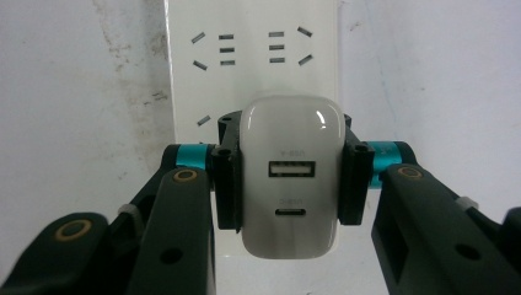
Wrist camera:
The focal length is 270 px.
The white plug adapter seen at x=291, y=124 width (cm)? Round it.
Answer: 3 centimeters or so.
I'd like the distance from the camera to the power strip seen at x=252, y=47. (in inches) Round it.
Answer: 5 inches, roughly.
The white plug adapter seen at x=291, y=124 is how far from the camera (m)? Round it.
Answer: 0.09 meters or so.
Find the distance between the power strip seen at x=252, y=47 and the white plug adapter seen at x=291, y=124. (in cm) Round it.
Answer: About 6 centimeters, straight-line.
